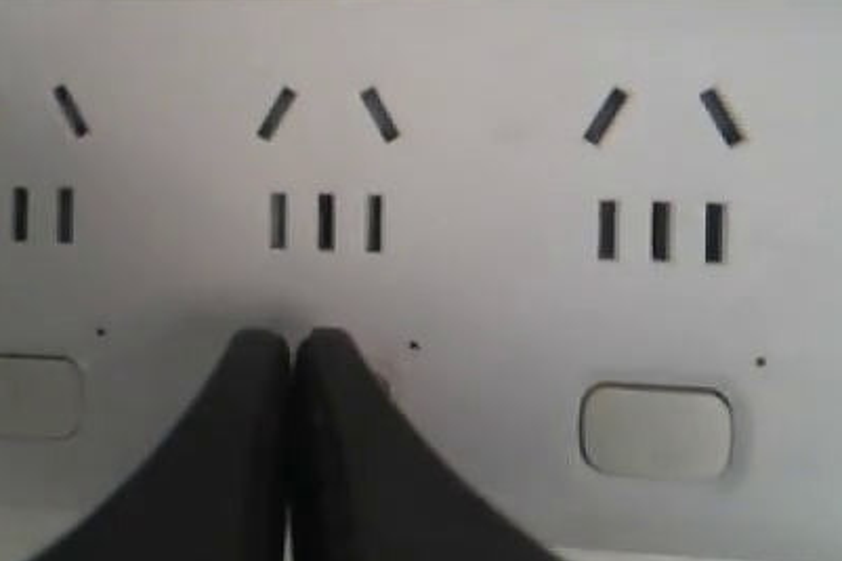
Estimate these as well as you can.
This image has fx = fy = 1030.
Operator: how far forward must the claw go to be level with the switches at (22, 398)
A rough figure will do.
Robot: About 2 centimetres.
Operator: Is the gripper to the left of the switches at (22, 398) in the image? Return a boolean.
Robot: False
